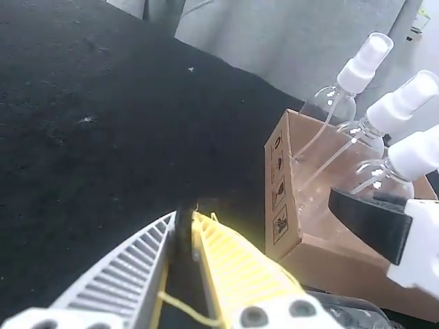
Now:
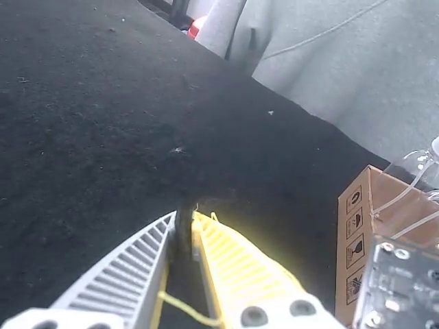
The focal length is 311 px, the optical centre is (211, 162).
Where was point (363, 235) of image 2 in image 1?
[284, 176]
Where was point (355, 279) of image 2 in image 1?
[279, 219]
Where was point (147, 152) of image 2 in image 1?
[52, 126]
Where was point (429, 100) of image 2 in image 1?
[346, 41]
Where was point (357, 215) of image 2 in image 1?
[279, 159]
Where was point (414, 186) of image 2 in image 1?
[328, 123]
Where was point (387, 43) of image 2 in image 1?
out of view
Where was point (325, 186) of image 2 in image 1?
[250, 136]
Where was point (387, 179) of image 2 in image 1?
[304, 120]
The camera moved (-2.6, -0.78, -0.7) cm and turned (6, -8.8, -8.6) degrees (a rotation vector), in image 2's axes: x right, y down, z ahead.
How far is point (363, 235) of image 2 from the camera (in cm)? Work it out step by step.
Same point in image 1: (284, 176)
Lens distortion: small
Corrected for the turn = (284, 176) rotated by (-6, 8.8, 8.6) degrees = (332, 226)
Disparity in x = 332 - 363 = -31 px
Pixels from centre = 332 - 211 = 121 px
Depth = (focal length * move right - pixels from centre * move ahead) / disparity = (311 * (-2.6) - 121 * (-0.7)) / (-31) = (-808.6 - (-84.7)) / (-31) = -723.9 / (-31) = 23.4 cm
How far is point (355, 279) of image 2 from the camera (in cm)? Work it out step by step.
Same point in image 1: (279, 219)
Lens distortion: small
Corrected for the turn = (279, 219) rotated by (-6, 8.8, 8.6) degrees = (321, 271)
Disparity in x = 321 - 355 = -34 px
Pixels from centre = 321 - 211 = 110 px
Depth = (focal length * move right - pixels from centre * move ahead) / disparity = (311 * (-2.6) - 110 * (-0.7)) / (-34) = (-808.6 - (-77)) / (-34) = -731.6 / (-34) = 21.5 cm
